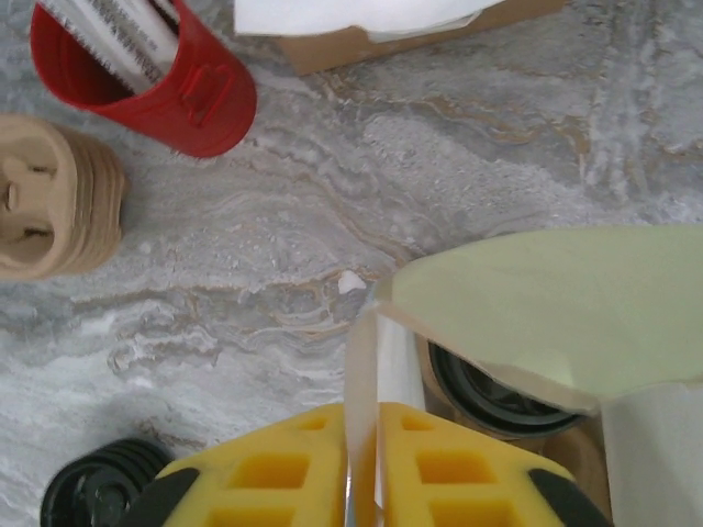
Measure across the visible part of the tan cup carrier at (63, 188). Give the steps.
Physical size ≈ 9.9 cm
Endpoints: (63, 127), (63, 275)
Size in pixels = 275 - 127 = 148 px
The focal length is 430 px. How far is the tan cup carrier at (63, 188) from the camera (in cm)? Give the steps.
Distance = focal length × physical size / size in pixels = 430 × 9.9 / 148 = 28.8 cm
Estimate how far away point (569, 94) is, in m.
0.314
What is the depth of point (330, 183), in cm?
34.2
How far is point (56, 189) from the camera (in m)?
0.272
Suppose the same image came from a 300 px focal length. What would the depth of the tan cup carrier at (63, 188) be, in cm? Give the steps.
Distance = focal length × physical size / size in pixels = 300 × 9.9 / 148 = 20.1 cm
